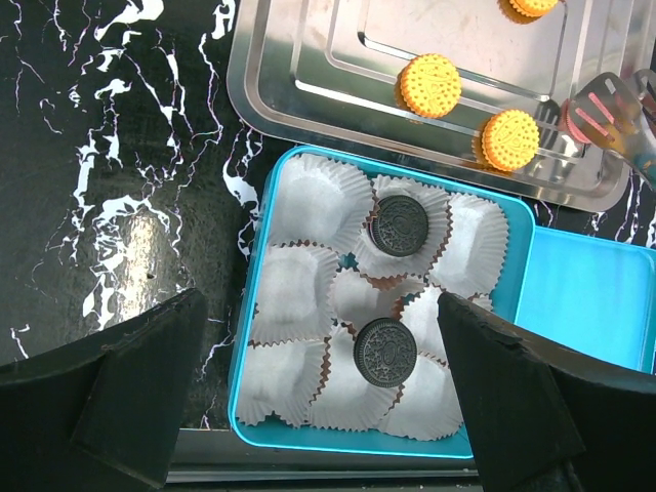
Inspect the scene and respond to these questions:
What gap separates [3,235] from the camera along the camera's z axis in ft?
0.818

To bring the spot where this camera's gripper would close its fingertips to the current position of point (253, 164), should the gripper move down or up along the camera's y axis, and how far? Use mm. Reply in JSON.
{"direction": "up", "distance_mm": 80}

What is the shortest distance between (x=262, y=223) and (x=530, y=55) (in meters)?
0.272

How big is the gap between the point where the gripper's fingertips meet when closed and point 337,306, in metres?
0.129

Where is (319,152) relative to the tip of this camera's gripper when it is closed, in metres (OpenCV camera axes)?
(-0.004, -0.080, 0.100)

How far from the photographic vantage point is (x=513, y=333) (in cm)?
10.2

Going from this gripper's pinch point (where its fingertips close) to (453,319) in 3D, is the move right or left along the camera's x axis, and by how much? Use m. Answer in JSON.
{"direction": "right", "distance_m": 0.044}

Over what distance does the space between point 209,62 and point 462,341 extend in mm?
249

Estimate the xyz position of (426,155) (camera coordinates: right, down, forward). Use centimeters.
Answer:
(7.6, -7.4, 31.3)

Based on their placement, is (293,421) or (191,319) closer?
(191,319)

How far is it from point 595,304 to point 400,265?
206 millimetres

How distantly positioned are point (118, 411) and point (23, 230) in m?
0.229

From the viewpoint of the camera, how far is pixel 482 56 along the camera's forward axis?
32.1 cm

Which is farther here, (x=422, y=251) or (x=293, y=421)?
(x=422, y=251)

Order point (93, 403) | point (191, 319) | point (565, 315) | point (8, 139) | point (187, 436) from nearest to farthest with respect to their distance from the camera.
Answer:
point (93, 403)
point (191, 319)
point (8, 139)
point (187, 436)
point (565, 315)

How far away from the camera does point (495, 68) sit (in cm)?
32.5

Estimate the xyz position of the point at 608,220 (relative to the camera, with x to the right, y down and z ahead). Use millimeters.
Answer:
(255, -26, 362)

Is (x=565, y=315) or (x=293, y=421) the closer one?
(x=293, y=421)

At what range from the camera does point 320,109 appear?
292 mm

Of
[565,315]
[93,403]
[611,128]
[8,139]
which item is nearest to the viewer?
[93,403]

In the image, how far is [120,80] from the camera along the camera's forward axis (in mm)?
260

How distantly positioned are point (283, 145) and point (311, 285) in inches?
4.07

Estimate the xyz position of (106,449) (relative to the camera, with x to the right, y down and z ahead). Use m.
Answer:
(-0.046, 0.041, 0.081)

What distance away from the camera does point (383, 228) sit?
0.293 meters

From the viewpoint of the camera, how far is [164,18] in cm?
26.4

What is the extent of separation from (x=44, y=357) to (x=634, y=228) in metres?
0.451

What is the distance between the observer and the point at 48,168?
0.253m
